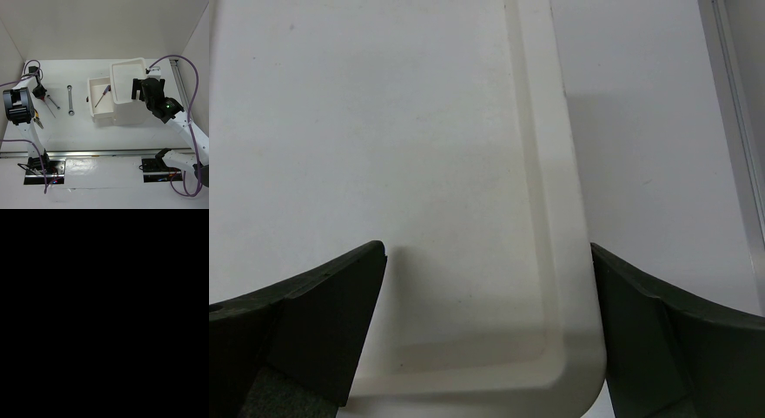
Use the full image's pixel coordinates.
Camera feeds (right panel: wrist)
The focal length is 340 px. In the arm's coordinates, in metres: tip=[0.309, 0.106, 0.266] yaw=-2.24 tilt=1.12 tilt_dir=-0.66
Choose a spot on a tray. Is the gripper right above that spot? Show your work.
Tray: at (543, 191)
Spot straight below the gripper: (482, 252)
Error right in the image ~ 0.026 m
Error up in the image ~ 0.020 m
Image right, in the arm's axes = (cos(yaw), sin(yaw)) = (cos(-2.24), sin(-2.24)) = (-0.620, -0.784)
Image up, in the arm's axes = (-sin(yaw), cos(yaw)) = (0.784, -0.620)
Move = error right * image right + error up * image up = 0.026 * (-0.620, -0.784) + 0.020 * (0.784, -0.620) = (0.000, -0.033) m
New position = tip + move = (0.309, 0.106) + (0.000, -0.033) = (0.309, 0.073) m
Distance to move = sqrt(0.000**2 + (-0.033)**2) = 0.033 m
Lined up (within 0.02 m)? 0.033 >= 0.02, so no
